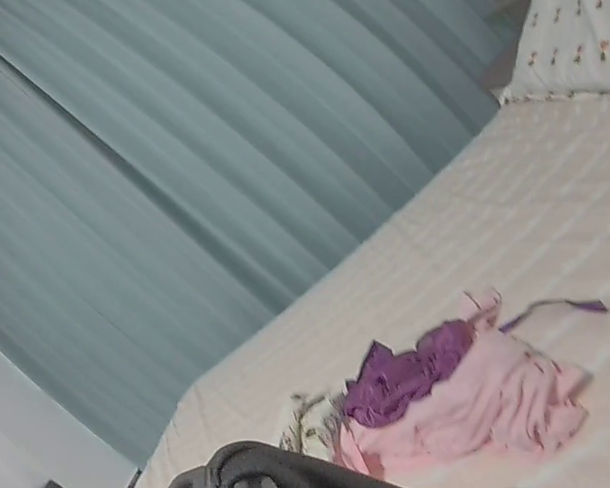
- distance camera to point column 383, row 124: 149 centimeters.
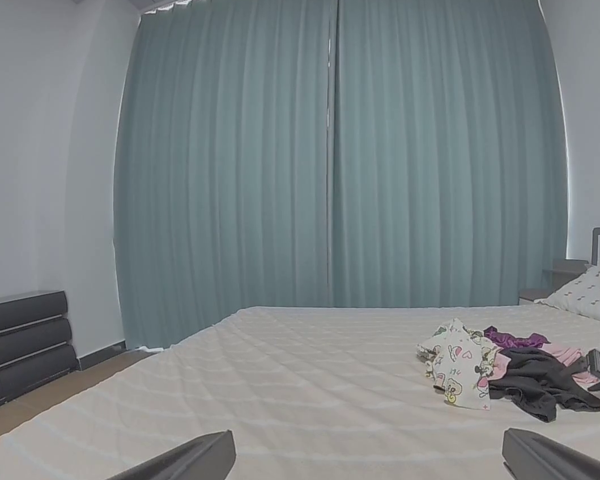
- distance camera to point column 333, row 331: 103 centimeters.
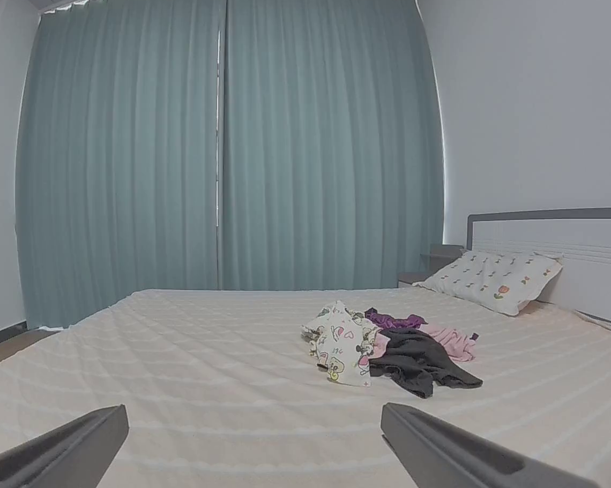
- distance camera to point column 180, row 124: 170 centimeters.
